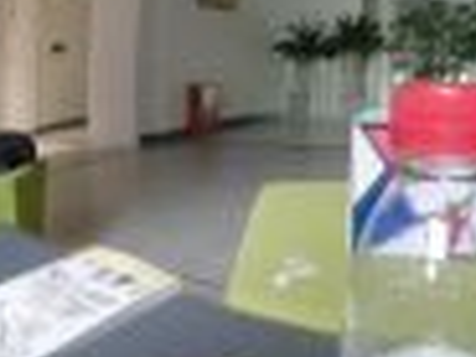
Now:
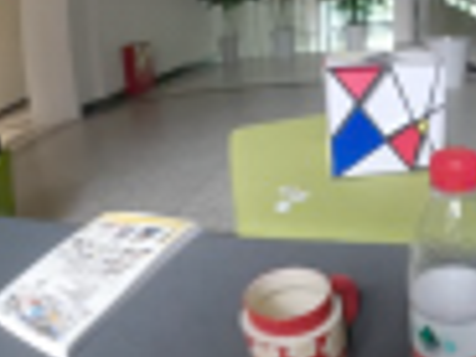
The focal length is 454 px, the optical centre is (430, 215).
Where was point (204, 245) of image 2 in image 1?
[175, 309]
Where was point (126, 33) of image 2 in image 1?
[195, 72]
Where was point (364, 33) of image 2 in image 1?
hidden
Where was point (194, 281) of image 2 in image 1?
[147, 349]
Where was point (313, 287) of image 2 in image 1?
out of view
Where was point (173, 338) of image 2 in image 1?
out of view
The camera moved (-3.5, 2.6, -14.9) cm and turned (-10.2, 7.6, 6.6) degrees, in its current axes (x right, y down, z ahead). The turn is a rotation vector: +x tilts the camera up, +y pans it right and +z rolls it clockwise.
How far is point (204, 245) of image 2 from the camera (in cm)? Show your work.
In image 1: (175, 309)
Lens distortion: too large to triangulate
Depth ≈ 62.4 cm
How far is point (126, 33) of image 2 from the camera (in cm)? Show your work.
In image 1: (195, 72)
Lens distortion: too large to triangulate
Depth ≈ 396.8 cm
